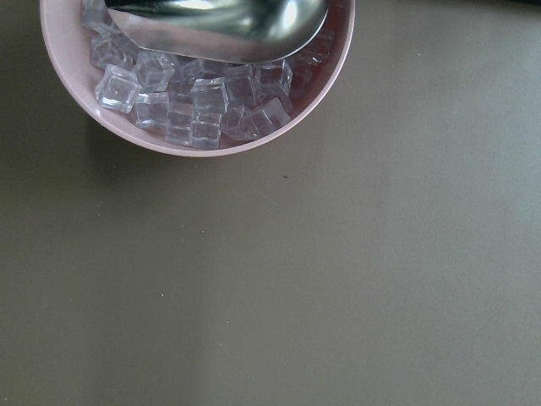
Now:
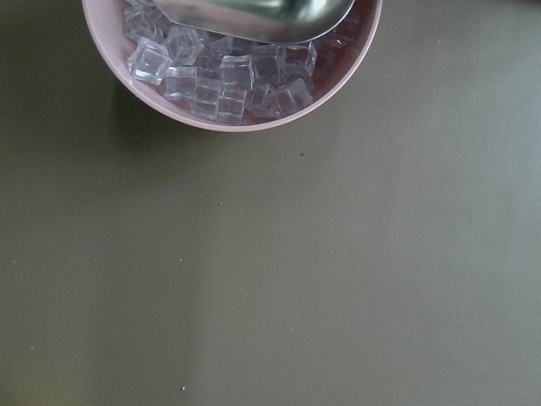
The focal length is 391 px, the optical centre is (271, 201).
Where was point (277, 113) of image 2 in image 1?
[255, 135]
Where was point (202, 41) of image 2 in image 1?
[172, 65]
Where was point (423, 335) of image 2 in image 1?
[425, 362]
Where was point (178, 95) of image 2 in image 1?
[151, 122]
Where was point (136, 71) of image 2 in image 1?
[103, 99]
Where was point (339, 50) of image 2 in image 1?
[315, 68]
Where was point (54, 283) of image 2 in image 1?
[28, 328]
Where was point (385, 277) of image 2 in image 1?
[381, 302]
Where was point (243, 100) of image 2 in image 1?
[218, 123]
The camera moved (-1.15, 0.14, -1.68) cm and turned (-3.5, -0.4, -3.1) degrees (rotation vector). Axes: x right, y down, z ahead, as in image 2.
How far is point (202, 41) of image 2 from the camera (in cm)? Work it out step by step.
In image 1: (172, 65)
Lens distortion: small
With the camera's turn undone = (172, 65) rotated by (3.5, 0.4, 3.1) degrees = (181, 33)
Shift in x = 181 - 202 = -21 px
Pixels from centre = 181 - 271 = -90 px
Depth = (focal length * move right - pixels from centre * move ahead) / shift = (391 * (-1.15) - (-90) * (-1.68)) / (-21) = (-449.65 - 151.2) / (-21) = -600.85 / (-21) = 28.6 cm
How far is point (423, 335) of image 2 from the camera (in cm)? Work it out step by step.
In image 1: (425, 362)
Lens distortion: small
With the camera's turn undone = (425, 362) rotated by (3.5, 0.4, 3.1) degrees = (416, 343)
Shift in y = 343 - 335 = 8 px, too small to triangulate
Depth by eye ~ 36.0 cm
